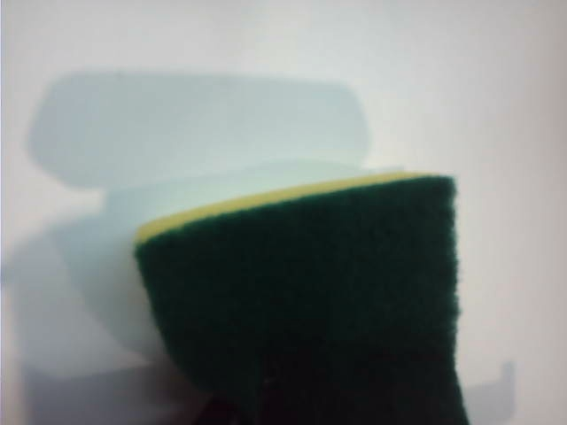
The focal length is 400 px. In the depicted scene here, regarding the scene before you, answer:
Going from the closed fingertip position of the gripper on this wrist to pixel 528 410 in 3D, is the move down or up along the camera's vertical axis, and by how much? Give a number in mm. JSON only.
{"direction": "down", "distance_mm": 26}

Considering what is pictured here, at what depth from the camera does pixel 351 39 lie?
11.5 cm

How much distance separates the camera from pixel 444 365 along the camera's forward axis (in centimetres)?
10.2

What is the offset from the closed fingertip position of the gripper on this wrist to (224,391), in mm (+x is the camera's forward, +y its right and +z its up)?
(-8, -5, 0)

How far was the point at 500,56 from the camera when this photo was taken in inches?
5.16

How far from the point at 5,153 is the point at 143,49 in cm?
3.9

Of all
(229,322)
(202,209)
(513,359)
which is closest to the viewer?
(229,322)

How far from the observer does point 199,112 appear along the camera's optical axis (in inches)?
4.02

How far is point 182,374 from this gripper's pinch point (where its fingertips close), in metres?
0.018

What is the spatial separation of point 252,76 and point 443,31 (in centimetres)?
6.3

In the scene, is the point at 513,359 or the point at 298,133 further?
the point at 513,359

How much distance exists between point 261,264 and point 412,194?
0.042 meters

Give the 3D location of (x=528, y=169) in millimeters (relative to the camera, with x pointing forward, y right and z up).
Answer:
(134, 78, 15)

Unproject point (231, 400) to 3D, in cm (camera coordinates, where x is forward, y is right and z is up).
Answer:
(8.2, -1.2, -3.8)

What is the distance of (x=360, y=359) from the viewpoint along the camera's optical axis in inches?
3.44

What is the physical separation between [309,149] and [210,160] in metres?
0.027

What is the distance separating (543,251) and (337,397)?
0.305ft

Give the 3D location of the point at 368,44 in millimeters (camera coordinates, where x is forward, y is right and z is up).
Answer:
(117, 22, 49)

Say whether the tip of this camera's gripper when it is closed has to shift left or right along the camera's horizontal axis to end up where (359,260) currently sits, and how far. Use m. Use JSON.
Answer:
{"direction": "right", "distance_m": 0.024}

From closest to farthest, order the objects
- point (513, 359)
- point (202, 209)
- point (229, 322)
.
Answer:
point (229, 322), point (202, 209), point (513, 359)

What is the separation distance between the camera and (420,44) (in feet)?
0.400

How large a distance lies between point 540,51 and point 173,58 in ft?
0.395

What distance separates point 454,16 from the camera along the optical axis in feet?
0.413

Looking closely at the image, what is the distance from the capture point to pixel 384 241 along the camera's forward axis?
0.091 metres

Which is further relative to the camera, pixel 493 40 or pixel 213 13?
pixel 493 40

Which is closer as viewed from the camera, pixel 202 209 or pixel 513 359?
pixel 202 209

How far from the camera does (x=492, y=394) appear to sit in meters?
0.127
